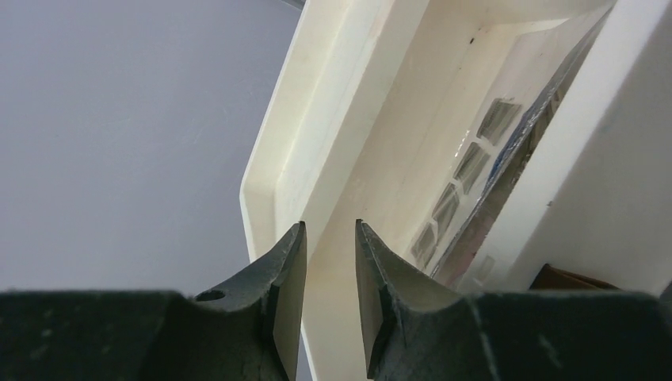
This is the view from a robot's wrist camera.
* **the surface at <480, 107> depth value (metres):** 0.22
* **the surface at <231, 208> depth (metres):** 0.49
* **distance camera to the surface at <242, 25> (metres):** 0.56
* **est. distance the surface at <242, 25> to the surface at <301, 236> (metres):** 0.54
